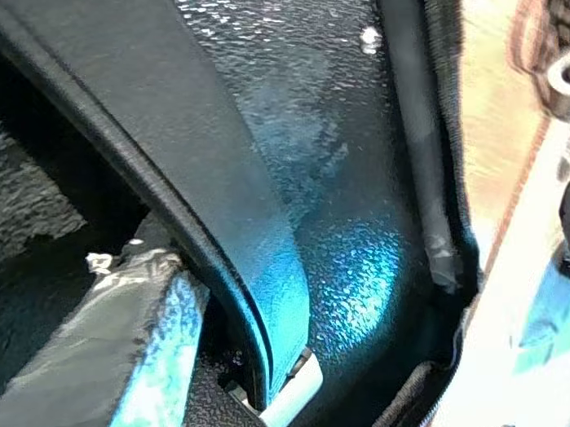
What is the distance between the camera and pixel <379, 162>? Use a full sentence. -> The camera depth at pixel <379, 162> is 42.6 centimeters.
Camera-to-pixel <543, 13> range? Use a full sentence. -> The camera depth at pixel <543, 13> is 52.0 centimeters.
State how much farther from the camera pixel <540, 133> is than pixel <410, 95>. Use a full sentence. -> The depth offset of pixel <540, 133> relative to pixel <410, 95> is 18.4 centimeters.
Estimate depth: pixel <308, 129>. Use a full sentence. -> Seen from the camera, pixel <308, 129> lies at a depth of 36.3 centimeters.
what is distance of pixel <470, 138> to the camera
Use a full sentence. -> Along the camera's viewing axis, pixel <470, 138> is 51.6 centimeters out.
